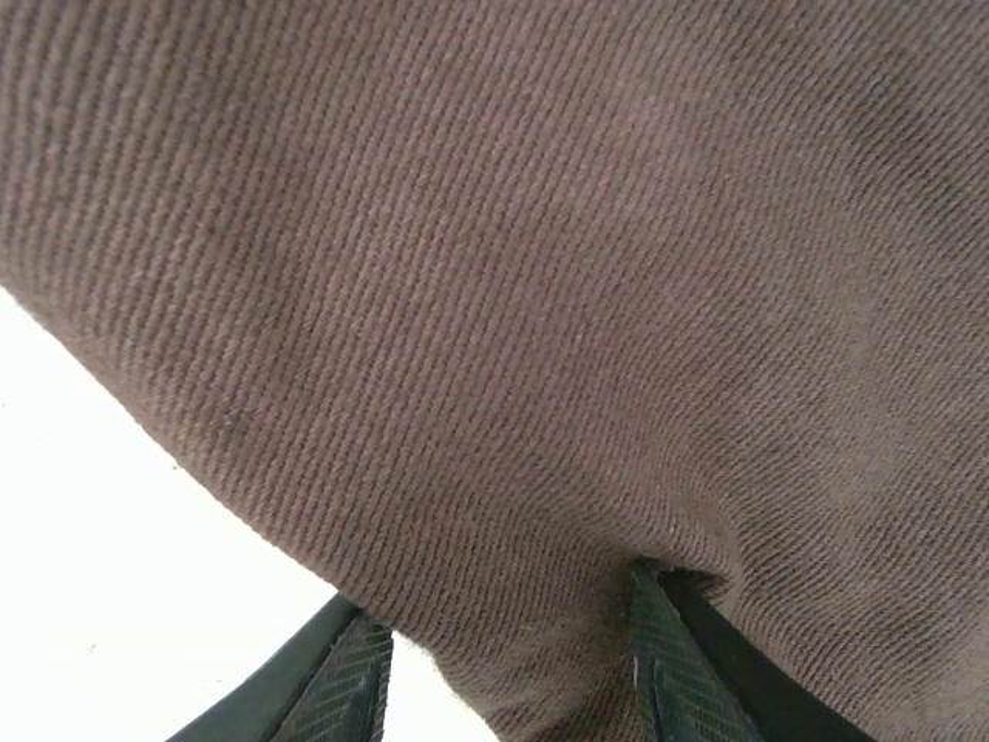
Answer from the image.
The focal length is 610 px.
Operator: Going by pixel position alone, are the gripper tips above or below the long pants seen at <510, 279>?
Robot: below
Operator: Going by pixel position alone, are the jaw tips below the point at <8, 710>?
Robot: no
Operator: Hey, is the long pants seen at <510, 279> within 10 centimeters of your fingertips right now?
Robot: yes
